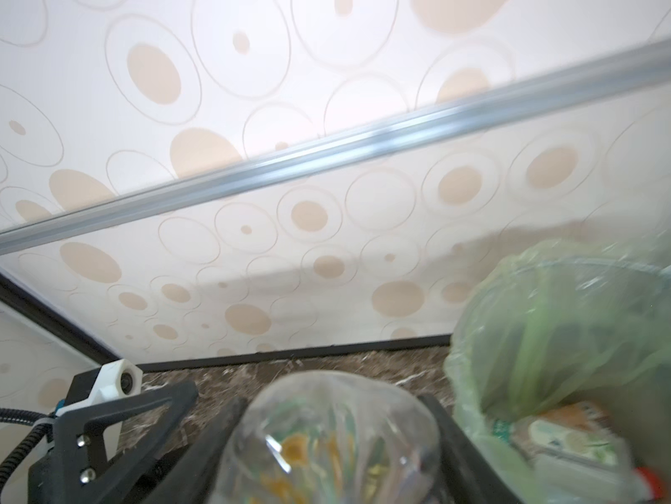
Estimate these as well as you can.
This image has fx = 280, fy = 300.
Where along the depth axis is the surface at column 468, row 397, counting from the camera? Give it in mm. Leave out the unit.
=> 242
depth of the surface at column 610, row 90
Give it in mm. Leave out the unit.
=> 283
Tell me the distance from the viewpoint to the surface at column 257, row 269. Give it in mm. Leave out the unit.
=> 534
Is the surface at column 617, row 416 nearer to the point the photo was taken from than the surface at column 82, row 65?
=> No.
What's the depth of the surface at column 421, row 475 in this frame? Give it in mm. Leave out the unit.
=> 77
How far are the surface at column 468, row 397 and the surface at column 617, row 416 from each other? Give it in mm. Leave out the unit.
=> 306
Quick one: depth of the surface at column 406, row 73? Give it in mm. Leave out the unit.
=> 308
